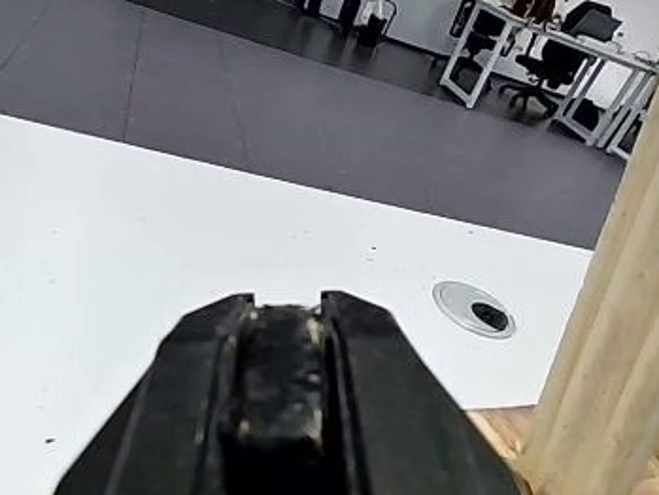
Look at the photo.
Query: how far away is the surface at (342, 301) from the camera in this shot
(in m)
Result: 0.085 m
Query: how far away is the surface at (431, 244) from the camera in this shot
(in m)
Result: 0.468 m
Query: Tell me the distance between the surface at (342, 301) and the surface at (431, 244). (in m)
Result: 0.392 m
